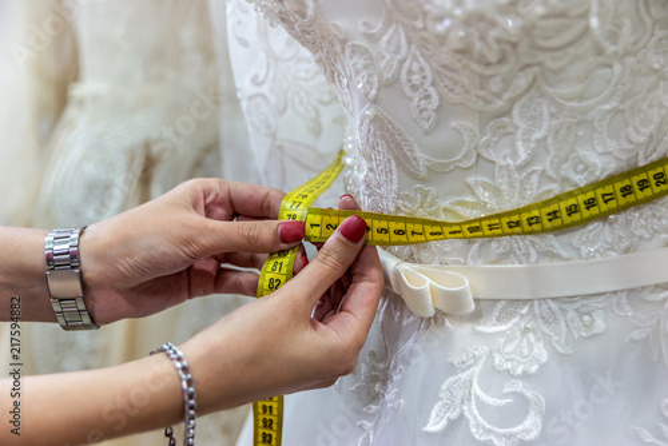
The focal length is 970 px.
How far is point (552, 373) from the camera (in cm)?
48.1
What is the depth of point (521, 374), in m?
0.483
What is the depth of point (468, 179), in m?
0.488
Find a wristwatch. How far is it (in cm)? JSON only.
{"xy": [66, 279], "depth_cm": 57.1}
